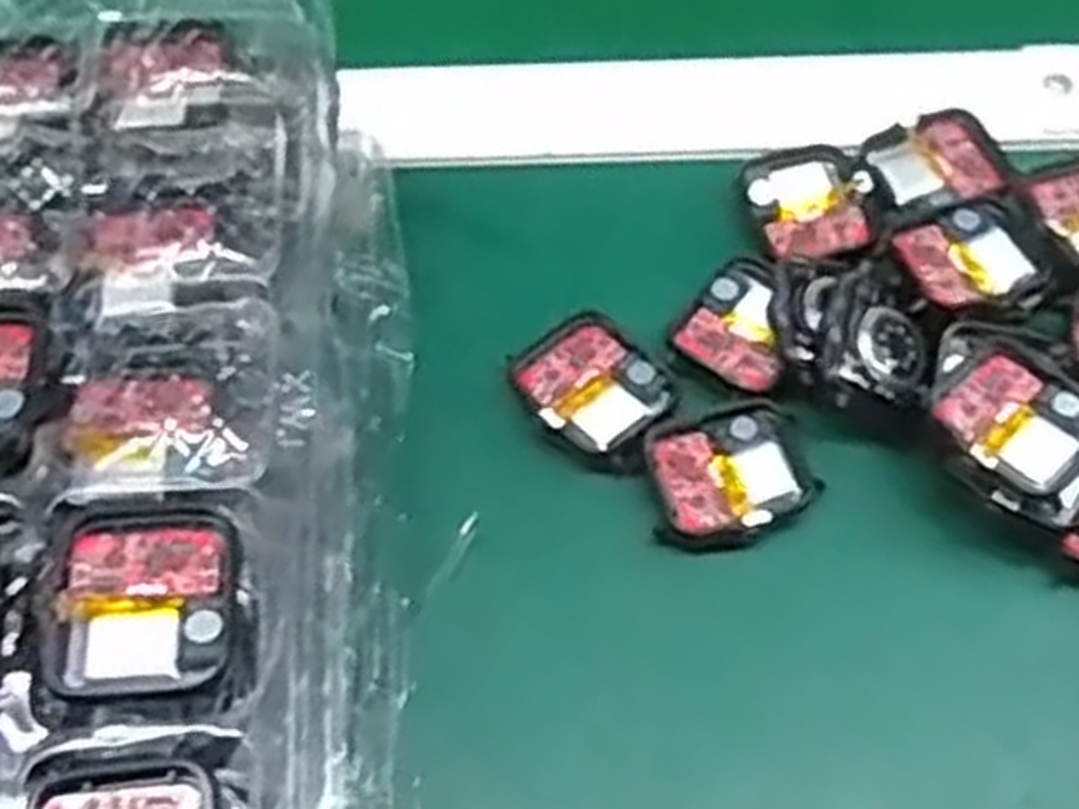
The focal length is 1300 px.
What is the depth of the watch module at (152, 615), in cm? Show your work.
Edges: (36, 611), (243, 611)
Real span ≈ 4.3 cm
Apparent span = 243 − 36 = 207 px
Depth = focal length × real span / apparent span = 1300 × 4.3 / 207 = 27.0 cm
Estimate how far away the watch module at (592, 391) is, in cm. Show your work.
Edges: (520, 353), (635, 468)
Real span ≈ 4.7 cm
Apparent span = √((635 − 520)² + (468 − 353)²) = 163 px
Depth = focal length × real span / apparent span = 1300 × 4.7 / 163 = 37.5 cm
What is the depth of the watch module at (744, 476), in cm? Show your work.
Edges: (656, 529), (822, 483)
Real span ≈ 4.8 cm
Apparent span = √((822 − 656)² + (529 − 483)²) = 172 px
Depth = focal length × real span / apparent span = 1300 × 4.8 / 172 = 36.3 cm
